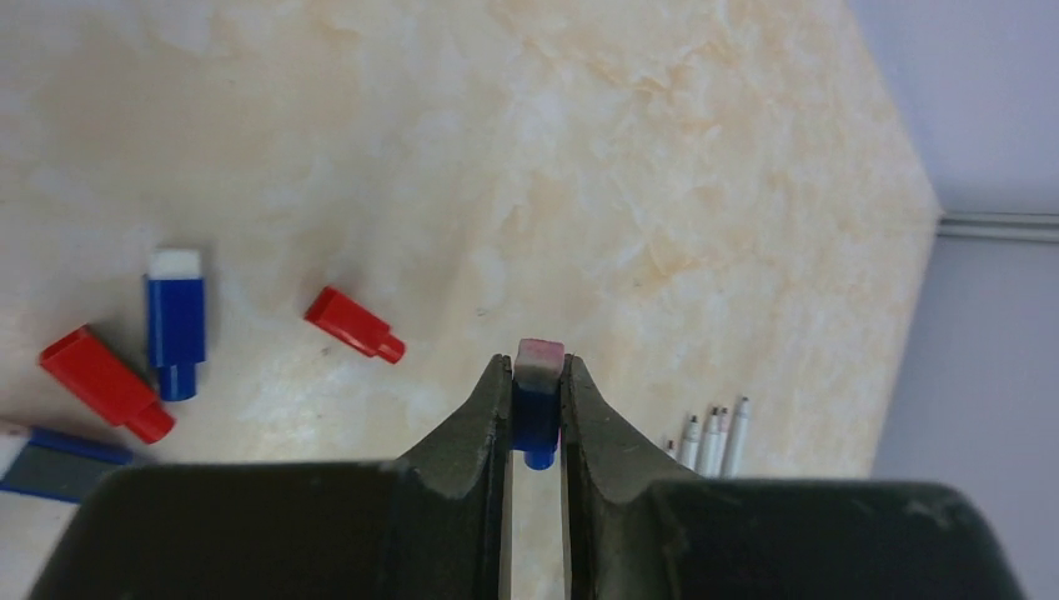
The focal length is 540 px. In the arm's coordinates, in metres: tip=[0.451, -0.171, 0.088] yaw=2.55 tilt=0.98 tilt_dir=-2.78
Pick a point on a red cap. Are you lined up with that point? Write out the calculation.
Red cap: at (336, 313)
Where the gripper would land if it went straight down: (415, 333)
Gap right in the image ≈ -0.033 m
Gap up in the image ≈ 0.013 m
Image right, in the arm's axes = (cos(yaw), sin(yaw)) = (cos(2.55), sin(2.55)) = (-0.830, 0.558)
Image up, in the arm's axes = (-sin(yaw), cos(yaw)) = (-0.558, -0.830)
Move = gap right × image right + gap up × image up = -0.033 × (-0.830, 0.558) + 0.013 × (-0.558, -0.830) = (0.020, -0.029) m
Target = tip + move = (0.451, -0.171) + (0.020, -0.029) = (0.471, -0.200) m
Distance to move = √(0.020² + (-0.029)²) = 0.035 m
Lined up (within 0.02 m)? 0.035 ≥ 0.02, so no
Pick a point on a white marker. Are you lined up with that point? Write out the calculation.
White marker: at (733, 453)
Where the gripper would land if it went straight down: (415, 333)
Gap right in the image ≈ 0.249 m
Gap up in the image ≈ -0.118 m
Image right, in the arm's axes = (cos(yaw), sin(yaw)) = (cos(2.55), sin(2.55)) = (-0.830, 0.558)
Image up, in the arm's axes = (-sin(yaw), cos(yaw)) = (-0.558, -0.830)
Move = gap right × image right + gap up × image up = 0.249 × (-0.830, 0.558) + (-0.118) × (-0.558, -0.830) = (-0.141, 0.237) m
Target = tip + move = (0.451, -0.171) + (-0.141, 0.237) = (0.310, 0.066) m
Distance to move = √((-0.141)² + 0.237²) = 0.276 m
Lined up (within 0.02 m)? 0.276 ≥ 0.02, so no
